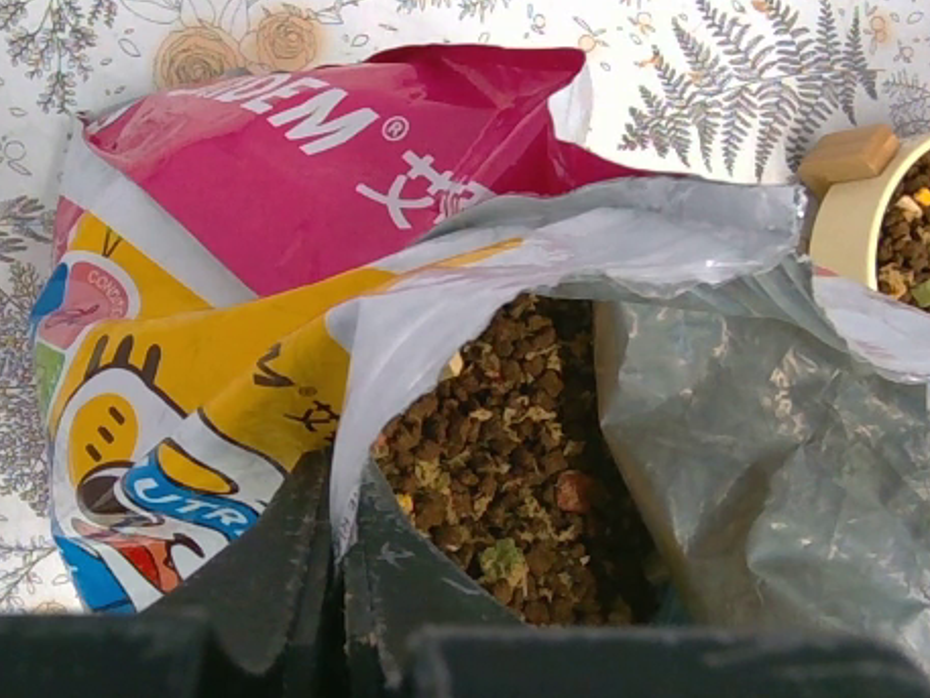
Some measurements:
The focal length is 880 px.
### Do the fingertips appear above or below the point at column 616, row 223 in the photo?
below

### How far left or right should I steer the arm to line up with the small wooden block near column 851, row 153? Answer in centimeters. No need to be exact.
right by 24 cm

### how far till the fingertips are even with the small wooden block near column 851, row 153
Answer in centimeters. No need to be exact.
26 cm

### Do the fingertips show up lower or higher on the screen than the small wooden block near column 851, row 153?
lower

